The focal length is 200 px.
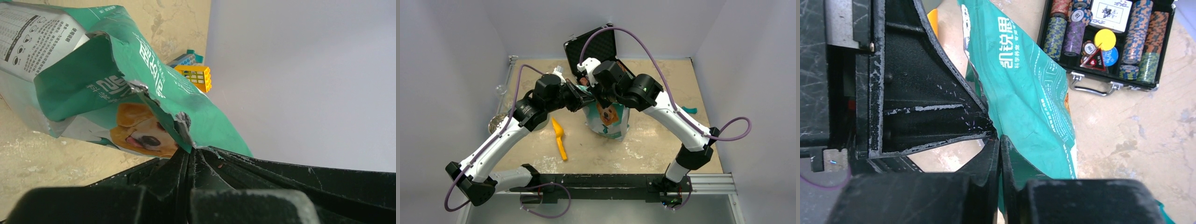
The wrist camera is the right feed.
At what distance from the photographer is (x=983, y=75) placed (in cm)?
14.7

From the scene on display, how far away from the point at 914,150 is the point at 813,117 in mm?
51

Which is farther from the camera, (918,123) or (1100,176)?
(1100,176)

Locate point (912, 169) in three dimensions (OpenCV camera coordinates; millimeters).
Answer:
(-203, 125, 461)

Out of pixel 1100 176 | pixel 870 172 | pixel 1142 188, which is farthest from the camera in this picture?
pixel 1100 176

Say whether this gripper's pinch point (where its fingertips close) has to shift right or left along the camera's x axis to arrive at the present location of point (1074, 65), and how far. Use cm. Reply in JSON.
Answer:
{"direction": "right", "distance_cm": 16.8}

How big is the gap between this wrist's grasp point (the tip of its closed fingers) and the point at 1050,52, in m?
0.343

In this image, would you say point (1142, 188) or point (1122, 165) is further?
point (1122, 165)

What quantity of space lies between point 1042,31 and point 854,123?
0.425 meters

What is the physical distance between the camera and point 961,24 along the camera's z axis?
1.504 ft

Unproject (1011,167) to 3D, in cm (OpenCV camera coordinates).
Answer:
(0.4, 2.3, 9.0)

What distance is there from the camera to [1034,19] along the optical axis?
0.471m

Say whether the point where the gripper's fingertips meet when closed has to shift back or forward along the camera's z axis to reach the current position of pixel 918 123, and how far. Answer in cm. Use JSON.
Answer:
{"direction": "back", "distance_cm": 2.9}

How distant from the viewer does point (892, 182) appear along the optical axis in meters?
0.033

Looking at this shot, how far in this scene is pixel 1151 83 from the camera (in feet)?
1.507

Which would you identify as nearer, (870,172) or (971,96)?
(971,96)

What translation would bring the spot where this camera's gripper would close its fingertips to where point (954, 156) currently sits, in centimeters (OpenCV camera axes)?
(-10.8, 7.0, 32.2)

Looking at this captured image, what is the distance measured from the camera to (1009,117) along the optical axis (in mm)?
154

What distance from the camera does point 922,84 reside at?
0.113 meters

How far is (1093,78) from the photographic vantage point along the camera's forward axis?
0.475 meters

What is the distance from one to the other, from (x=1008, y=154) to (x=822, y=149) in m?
0.079

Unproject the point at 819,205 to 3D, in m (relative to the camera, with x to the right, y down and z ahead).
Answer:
(-0.403, 0.202, 0.444)

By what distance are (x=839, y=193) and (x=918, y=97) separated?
0.290ft

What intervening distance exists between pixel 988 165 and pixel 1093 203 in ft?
0.210

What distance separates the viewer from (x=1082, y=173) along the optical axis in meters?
0.500

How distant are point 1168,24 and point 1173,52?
8.5 cm

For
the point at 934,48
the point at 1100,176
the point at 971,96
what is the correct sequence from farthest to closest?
the point at 1100,176 → the point at 971,96 → the point at 934,48
